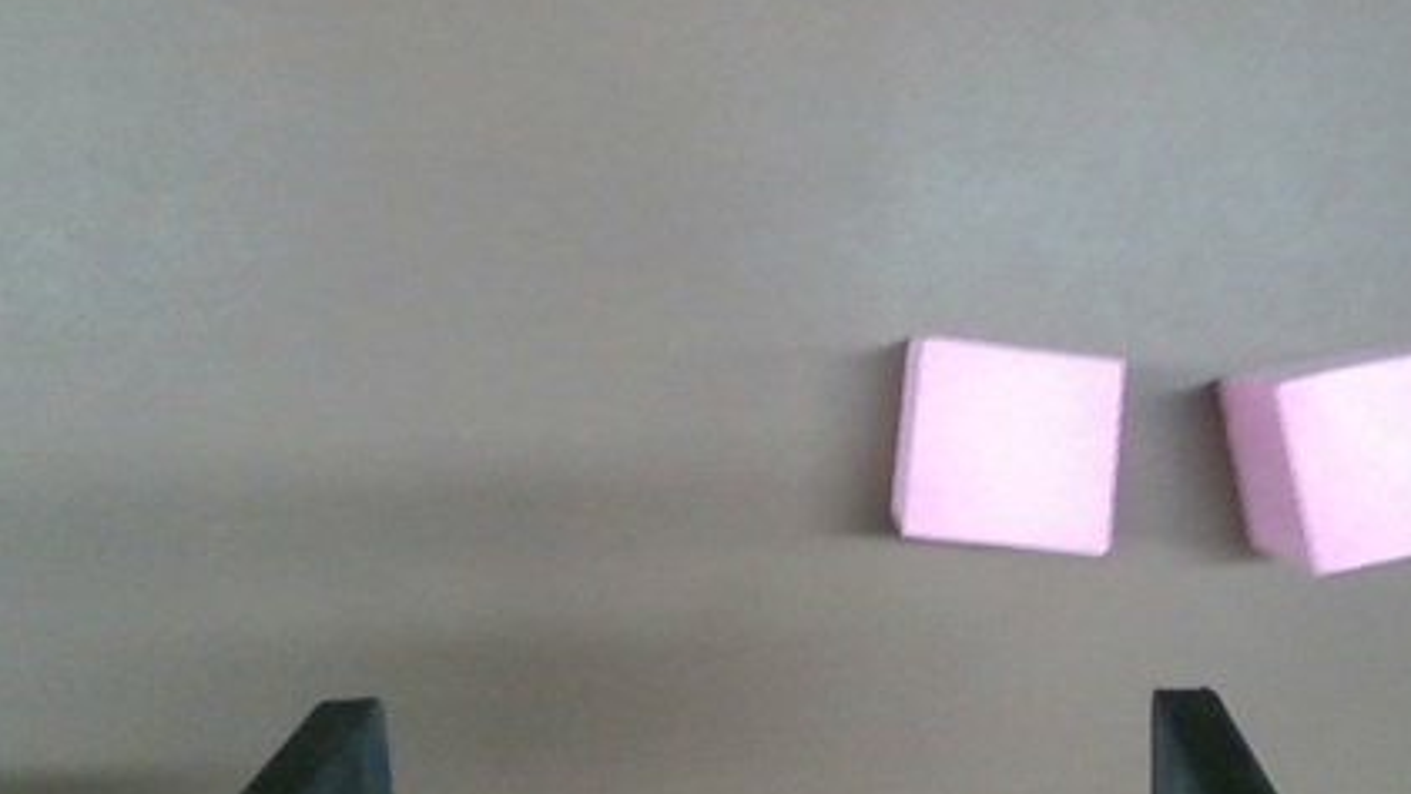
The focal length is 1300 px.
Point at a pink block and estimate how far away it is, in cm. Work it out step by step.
Position in the image: (1010, 427)
Edges: (898, 436), (1115, 455)
Size in pixels = √((1115 - 898)² + (455 - 436)²) = 218 px
True size ≈ 6.5 cm
Distance from the camera = focal length · true size / size in pixels = 1300 · 6.5 / 218 = 38.8 cm
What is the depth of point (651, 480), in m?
0.442
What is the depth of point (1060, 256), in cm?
45.2
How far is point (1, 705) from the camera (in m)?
0.431
